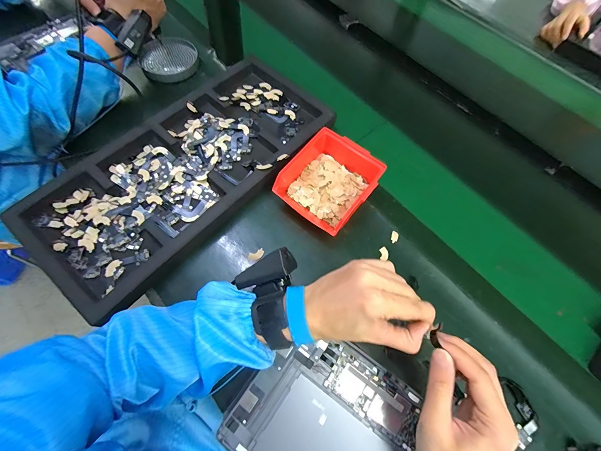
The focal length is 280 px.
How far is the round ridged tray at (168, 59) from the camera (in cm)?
56.6
